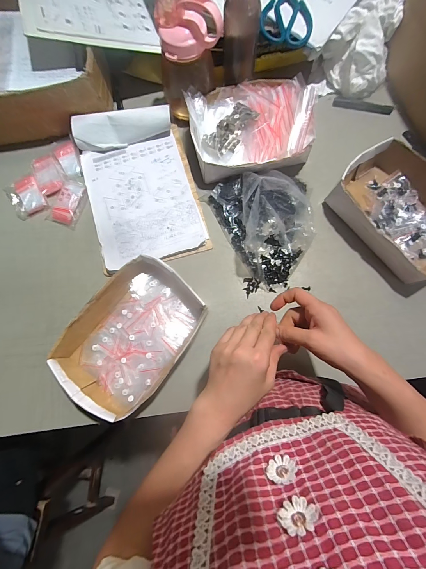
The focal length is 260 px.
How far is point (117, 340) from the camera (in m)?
0.427
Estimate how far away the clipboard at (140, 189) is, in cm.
53.5
